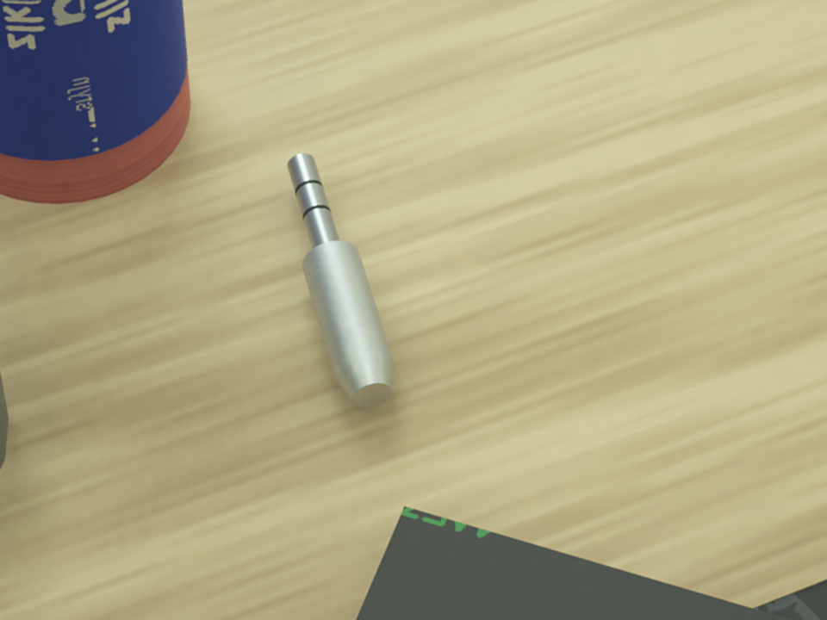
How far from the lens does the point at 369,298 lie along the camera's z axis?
62.9 centimetres

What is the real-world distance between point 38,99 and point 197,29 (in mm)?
71

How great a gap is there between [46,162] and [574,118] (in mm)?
122

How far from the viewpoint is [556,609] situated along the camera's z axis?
1.910 ft

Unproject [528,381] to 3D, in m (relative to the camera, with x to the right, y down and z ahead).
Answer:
(0.025, 0.015, 0.628)

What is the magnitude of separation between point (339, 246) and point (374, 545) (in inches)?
2.79

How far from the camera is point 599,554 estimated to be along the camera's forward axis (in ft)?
1.971

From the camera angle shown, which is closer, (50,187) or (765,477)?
(765,477)

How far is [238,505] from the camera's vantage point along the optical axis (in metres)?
0.608

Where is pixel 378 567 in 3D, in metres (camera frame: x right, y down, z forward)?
(-0.007, 0.052, 0.588)

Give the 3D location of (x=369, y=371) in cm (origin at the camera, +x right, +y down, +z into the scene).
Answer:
(-0.9, 1.3, 61.5)

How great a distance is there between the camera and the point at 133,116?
64.5 centimetres

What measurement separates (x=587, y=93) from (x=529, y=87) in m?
0.014

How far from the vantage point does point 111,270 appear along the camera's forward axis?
2.121 ft

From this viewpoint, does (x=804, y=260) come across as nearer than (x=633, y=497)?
No

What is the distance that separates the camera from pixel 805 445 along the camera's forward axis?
2.028 ft

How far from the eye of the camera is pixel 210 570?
0.598 meters

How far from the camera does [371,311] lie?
0.626 meters
